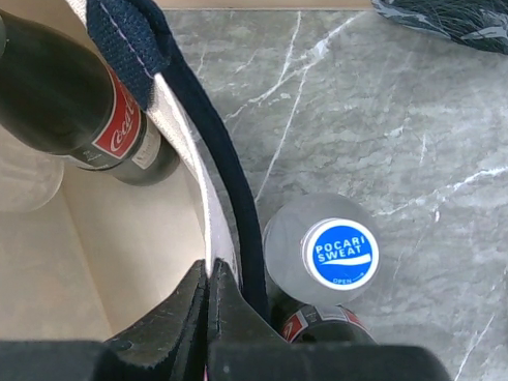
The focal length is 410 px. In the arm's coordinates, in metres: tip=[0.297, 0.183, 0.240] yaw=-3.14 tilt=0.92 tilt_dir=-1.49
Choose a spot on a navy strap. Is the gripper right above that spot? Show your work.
Navy strap: at (128, 28)
Going straight down, the gripper lands at: (248, 250)
Error right in the image ≈ -0.022 m
Error up in the image ≈ 0.077 m
Image right, in the arm's axes = (cos(yaw), sin(yaw)) = (cos(-3.14), sin(-3.14)) = (-1.000, -0.002)
Image up, in the arm's axes = (-sin(yaw), cos(yaw)) = (0.002, -1.000)
Move = error right * image right + error up * image up = -0.022 * (-1.000, -0.002) + 0.077 * (0.002, -1.000) = (0.022, -0.077) m
New position = tip + move = (0.297, 0.183) + (0.022, -0.077) = (0.319, 0.106) m
Distance to move = sqrt(0.022^2 + (-0.077)^2) = 0.080 m
Lined up (within 0.02 m)? 0.080 >= 0.02, so no
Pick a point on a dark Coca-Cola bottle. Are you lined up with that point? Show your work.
Dark Coca-Cola bottle: at (43, 85)
Going straight down, the gripper lands at: (248, 250)
Error right in the image ≈ -0.073 m
Error up in the image ≈ 0.076 m
Image right, in the arm's axes = (cos(yaw), sin(yaw)) = (cos(-3.14), sin(-3.14)) = (-1.000, -0.002)
Image up, in the arm's axes = (-sin(yaw), cos(yaw)) = (0.002, -1.000)
Move = error right * image right + error up * image up = -0.073 * (-1.000, -0.002) + 0.076 * (0.002, -1.000) = (0.073, -0.076) m
New position = tip + move = (0.297, 0.183) + (0.073, -0.076) = (0.370, 0.107) m
Distance to move = sqrt(0.073^2 + (-0.076)^2) = 0.105 m
Lined up (within 0.02 m)? 0.105 >= 0.02, so no
